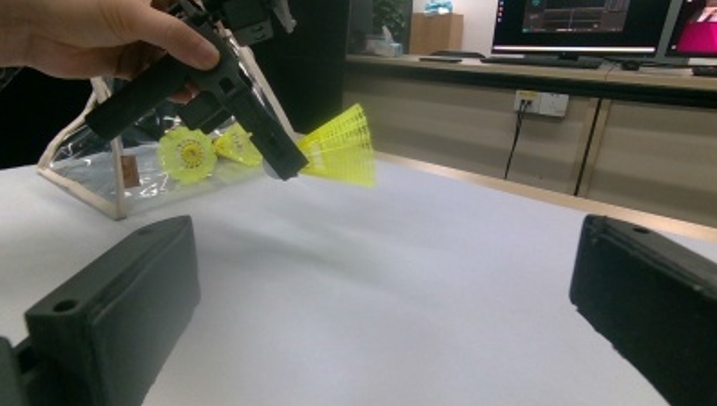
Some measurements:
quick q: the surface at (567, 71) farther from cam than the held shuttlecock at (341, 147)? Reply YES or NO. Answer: YES.
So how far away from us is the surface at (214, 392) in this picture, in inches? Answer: Roughly 7.6 in.
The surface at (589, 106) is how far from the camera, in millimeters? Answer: Roughly 1061 mm.
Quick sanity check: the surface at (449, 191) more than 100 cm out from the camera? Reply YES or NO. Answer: NO.
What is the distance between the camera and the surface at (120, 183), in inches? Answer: Roughly 14.2 in.
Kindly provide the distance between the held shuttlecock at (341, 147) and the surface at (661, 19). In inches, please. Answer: Roughly 50.7 in.
